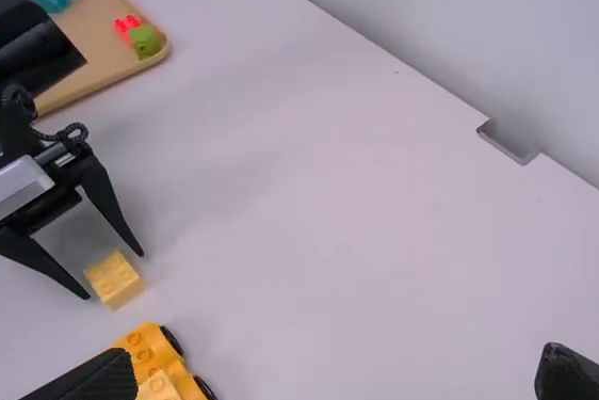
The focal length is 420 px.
Looking down the gripper's axis, how far ahead of the tips is the yellow brick seen at [113, 277]? Use inches. Roughly is fine. ~8 inches
The yellow brick seen at [113, 277] left of the gripper? Answer yes or no. yes
